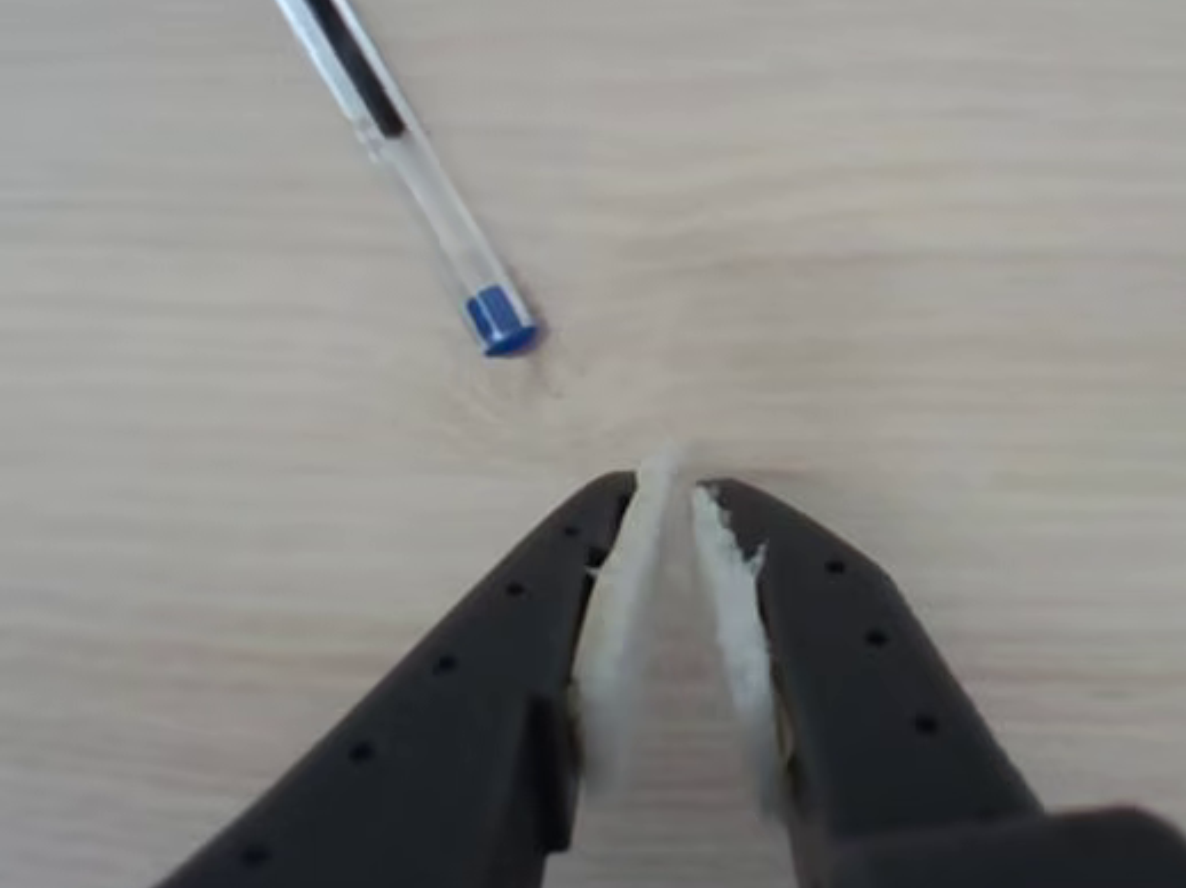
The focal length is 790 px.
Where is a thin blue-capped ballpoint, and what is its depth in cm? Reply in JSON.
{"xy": [367, 99], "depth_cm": 13.4}
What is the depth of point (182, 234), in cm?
13.8
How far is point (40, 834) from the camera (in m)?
0.134
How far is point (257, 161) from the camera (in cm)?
13.7
